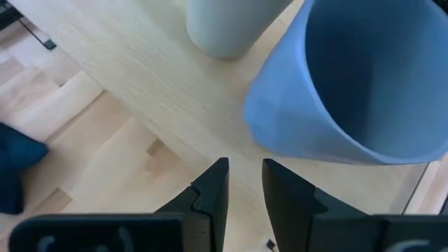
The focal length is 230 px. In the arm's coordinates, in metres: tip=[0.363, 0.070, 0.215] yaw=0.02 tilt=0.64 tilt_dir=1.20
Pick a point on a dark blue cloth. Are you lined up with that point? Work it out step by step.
Dark blue cloth: at (14, 168)
Going straight down, the gripper lands at: (216, 173)
Error right in the picture: about -0.192 m
Error up in the picture: about 0.009 m
Picture right, in the arm's axes = (cos(yaw), sin(yaw)) = (cos(0.02), sin(0.02)) = (1.000, 0.020)
Picture up, in the arm's axes = (-sin(yaw), cos(yaw)) = (-0.020, 1.000)
Move = error right * picture right + error up * picture up = -0.192 * (1.000, 0.020) + 0.009 * (-0.020, 1.000) = (-0.192, 0.005) m
Goal = tip + move = (0.363, 0.070) + (-0.192, 0.005) = (0.171, 0.075) m
Distance to move = sqrt((-0.192)^2 + 0.005^2) = 0.192 m
Lined up (within 0.02 m)? 0.192 >= 0.02, so no
